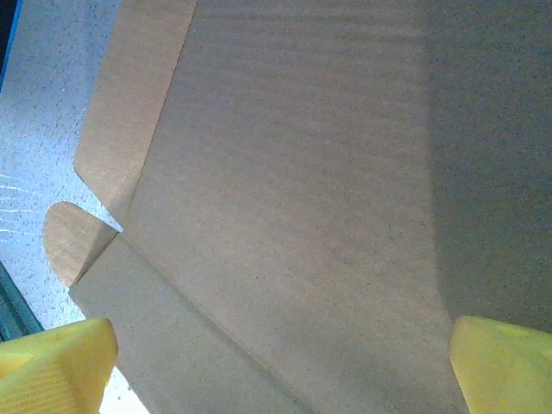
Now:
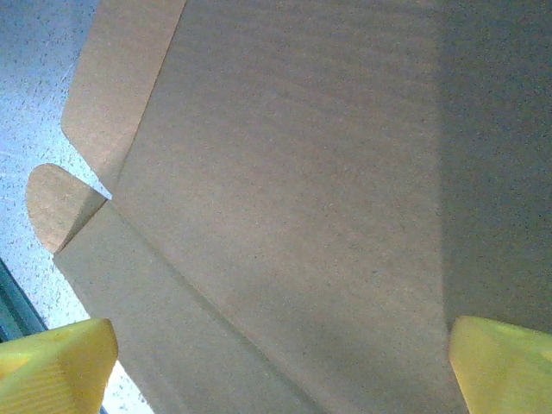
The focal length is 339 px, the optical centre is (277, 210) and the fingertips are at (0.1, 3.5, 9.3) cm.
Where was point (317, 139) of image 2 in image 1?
[308, 162]
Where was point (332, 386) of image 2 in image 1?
[334, 398]
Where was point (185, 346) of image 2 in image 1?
[190, 363]
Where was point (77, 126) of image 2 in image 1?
[88, 165]
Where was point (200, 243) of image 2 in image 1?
[205, 268]
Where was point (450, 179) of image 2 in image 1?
[434, 190]
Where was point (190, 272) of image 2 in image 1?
[196, 296]
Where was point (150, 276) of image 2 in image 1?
[160, 303]
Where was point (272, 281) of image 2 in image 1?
[274, 300]
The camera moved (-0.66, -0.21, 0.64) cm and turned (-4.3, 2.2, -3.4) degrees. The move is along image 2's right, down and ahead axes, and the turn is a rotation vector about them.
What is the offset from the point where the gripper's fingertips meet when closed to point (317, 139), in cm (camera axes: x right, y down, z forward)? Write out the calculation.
Same point in image 1: (308, 162)
Lens distortion: small
With the camera's turn undone = (308, 162) rotated by (4.3, -2.2, 3.4) degrees = (299, 137)
Disparity in x = 299 - 317 = -18 px
Pixels from centre = 299 - 277 = 22 px
Depth = (focal length × move right - pixels from centre × move ahead) / disparity = (339 × (-0.66) - 22 × 0.64) / (-18) = (-223.74 - 14.08) / (-18) = -237.82 / (-18) = 13.2 cm
Right of the camera = (x - centre x) × depth / focal length = (317 - 277) × 13.2 / 339 = 1.6 cm
Down from the camera = (y - centre y) × depth / focal length = (139 - 210) × 13.2 / 339 = -2.8 cm
From the fingertips = (right, down, depth) - fingertips = (1.6, -2.8, 13.2) - (0.1, 3.5, 9.3) = (1.5, -6.3, 3.9) cm
Between the fingers? no
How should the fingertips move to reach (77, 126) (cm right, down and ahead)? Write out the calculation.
Same point in image 1: (88, 165)
Lens distortion: small
With the camera's turn undone = (88, 165) rotated by (4.3, -2.2, 3.4) degrees = (72, 125)
Disparity in x = 72 - 77 = -5 px, too small to triangulate
Depth by eye ≈ 24.2 cm
Right of the camera ≈ -14.5 cm
Down from the camera ≈ -6.1 cm
From the fingertips = (right, down, depth) - fingertips = (-14.5, -6.1, 24.2) - (0.1, 3.5, 9.3) = (-14.6, -9.6, 14.9) cm
Between the fingers? no
